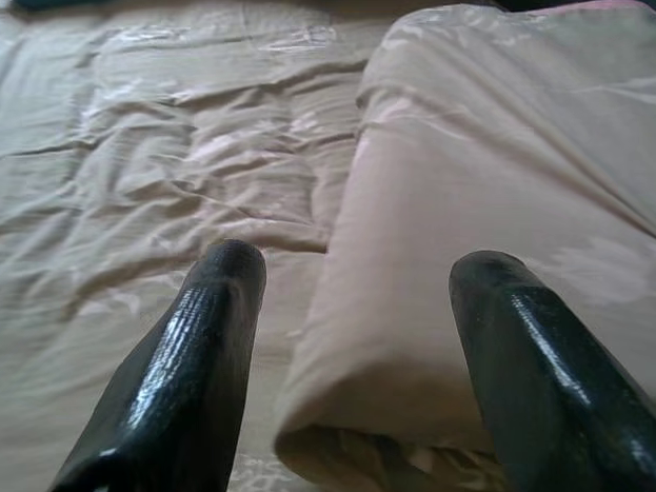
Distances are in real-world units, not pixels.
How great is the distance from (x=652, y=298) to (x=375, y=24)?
72.2 cm

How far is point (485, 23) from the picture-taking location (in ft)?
1.784

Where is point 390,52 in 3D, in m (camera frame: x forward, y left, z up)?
(0.564, -0.083, 0.260)

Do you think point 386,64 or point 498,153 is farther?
point 386,64

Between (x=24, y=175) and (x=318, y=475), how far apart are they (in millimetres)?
535

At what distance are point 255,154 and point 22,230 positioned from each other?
0.948ft

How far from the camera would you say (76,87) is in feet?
2.283

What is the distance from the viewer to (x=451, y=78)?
1.556ft

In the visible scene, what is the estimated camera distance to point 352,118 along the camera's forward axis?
2.039 ft

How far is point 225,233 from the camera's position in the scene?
0.473m

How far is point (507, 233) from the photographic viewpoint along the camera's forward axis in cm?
31.1

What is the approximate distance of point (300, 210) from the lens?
503 mm

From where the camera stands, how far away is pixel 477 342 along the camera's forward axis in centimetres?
9.1

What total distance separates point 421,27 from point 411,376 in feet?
1.553

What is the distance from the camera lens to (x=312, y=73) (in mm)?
704

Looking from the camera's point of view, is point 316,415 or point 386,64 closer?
point 316,415

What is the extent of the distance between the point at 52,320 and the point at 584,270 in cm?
45.8

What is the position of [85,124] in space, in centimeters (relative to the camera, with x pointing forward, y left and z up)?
(62.4, 36.0, 18.0)

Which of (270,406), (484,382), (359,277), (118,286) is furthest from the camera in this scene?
(118,286)

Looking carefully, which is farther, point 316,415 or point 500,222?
point 500,222

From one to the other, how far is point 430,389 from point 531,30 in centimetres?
48.6

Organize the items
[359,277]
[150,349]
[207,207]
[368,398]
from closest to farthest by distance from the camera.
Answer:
[150,349] → [368,398] → [359,277] → [207,207]

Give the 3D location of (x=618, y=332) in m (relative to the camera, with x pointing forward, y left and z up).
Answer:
(0.253, -0.175, -0.052)
